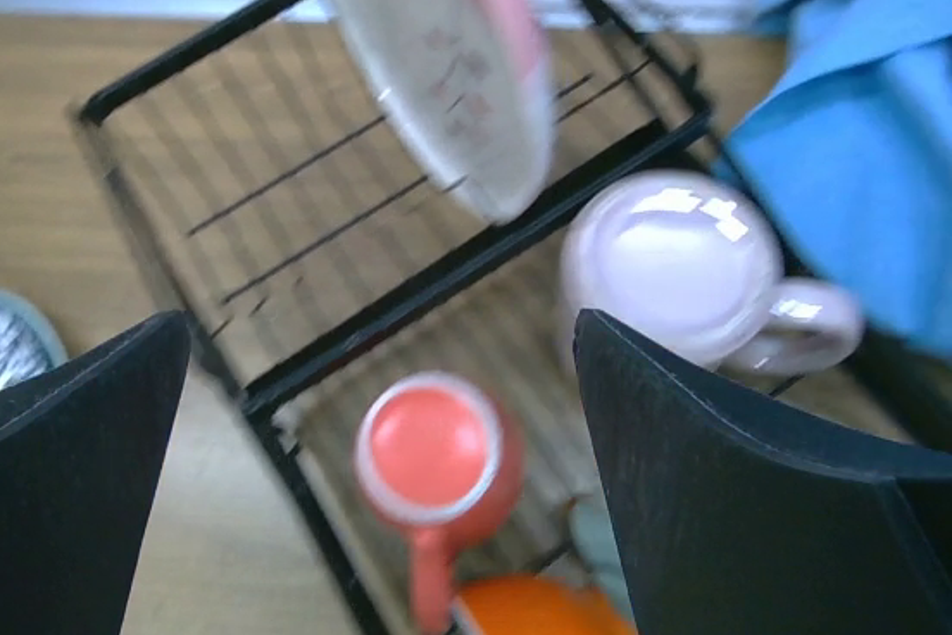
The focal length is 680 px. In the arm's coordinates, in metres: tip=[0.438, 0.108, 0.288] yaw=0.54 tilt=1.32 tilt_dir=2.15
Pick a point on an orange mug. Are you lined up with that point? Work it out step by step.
Orange mug: pixel (437, 449)
Spot straight below the gripper: (440, 435)
Gap right in the image: about -0.002 m
Gap up in the image: about -0.005 m
Image right, in the arm's axes = (cos(yaw), sin(yaw)) = (cos(0.54), sin(0.54)) = (0.858, 0.514)
Image up, in the arm's axes = (-sin(yaw), cos(yaw)) = (-0.514, 0.858)
Move = gap right * image right + gap up * image up = -0.002 * (0.858, 0.514) + (-0.005) * (-0.514, 0.858) = (0.001, -0.005) m
Target = tip + move = (0.438, 0.108) + (0.001, -0.005) = (0.439, 0.103) m
Distance to move = sqrt(0.001^2 + (-0.005)^2) = 0.005 m
Lined up (within 0.02 m)? 0.005 < 0.02, so yes
